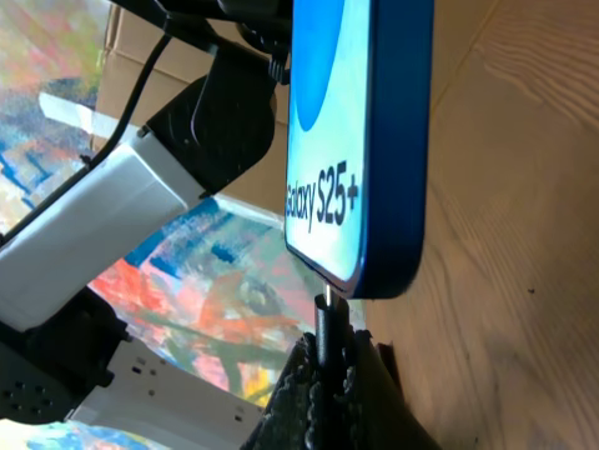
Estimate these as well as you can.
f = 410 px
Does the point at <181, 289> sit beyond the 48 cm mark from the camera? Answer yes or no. yes
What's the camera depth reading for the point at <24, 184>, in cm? 93.2 cm
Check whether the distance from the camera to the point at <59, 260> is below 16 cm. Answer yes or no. no
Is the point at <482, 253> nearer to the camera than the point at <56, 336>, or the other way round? the point at <56, 336>
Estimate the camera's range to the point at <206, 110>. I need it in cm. 23.0 cm
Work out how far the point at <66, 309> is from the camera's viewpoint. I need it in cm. 33.9 cm
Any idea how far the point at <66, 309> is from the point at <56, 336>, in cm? 2.4 cm
